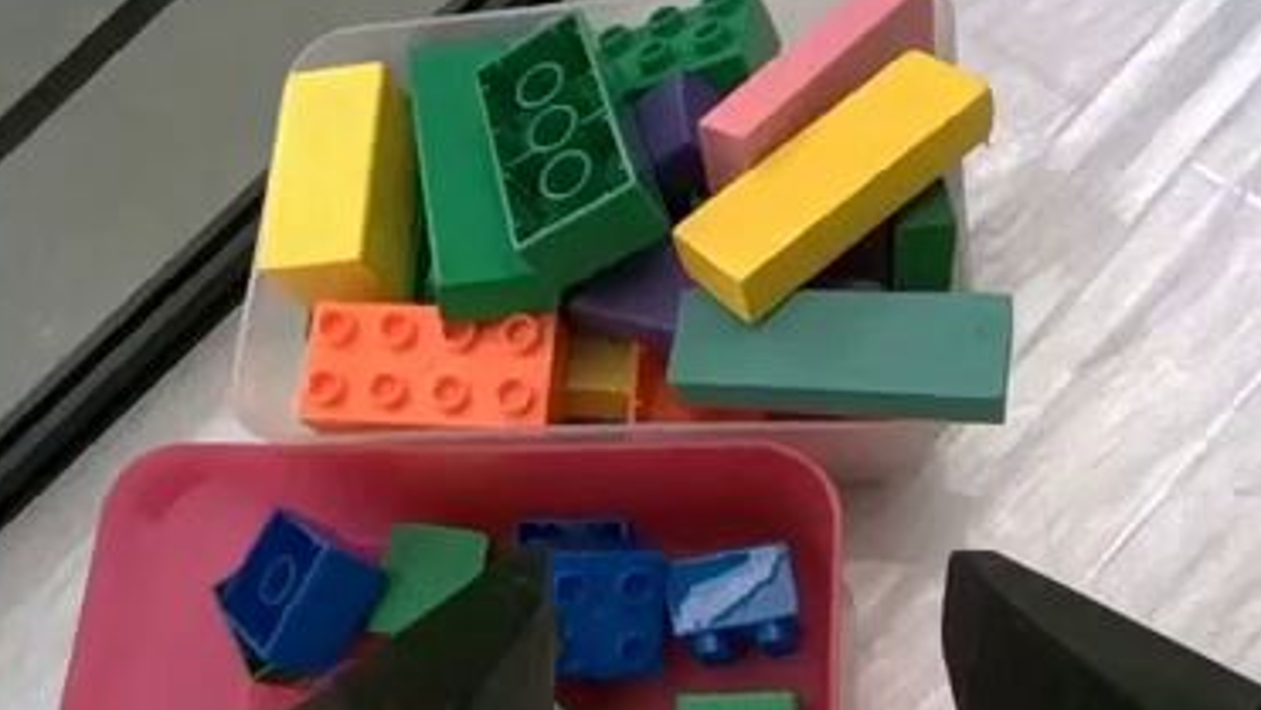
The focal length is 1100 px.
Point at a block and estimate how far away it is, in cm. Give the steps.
Pixel: (885, 144)
Endpoints: (700, 286), (967, 76)
Apparent size = √((967 - 700)² + (286 - 76)²) = 340 px
Physical size ≈ 7.8 cm
Depth = focal length × physical size / apparent size = 1100 × 7.8 / 340 = 25.2 cm
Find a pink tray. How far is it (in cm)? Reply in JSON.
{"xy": [168, 701], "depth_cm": 28.8}
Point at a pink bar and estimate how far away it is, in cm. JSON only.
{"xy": [875, 25], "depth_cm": 26.6}
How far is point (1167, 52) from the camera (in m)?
0.331
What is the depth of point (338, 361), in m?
0.278
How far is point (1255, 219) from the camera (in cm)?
30.8
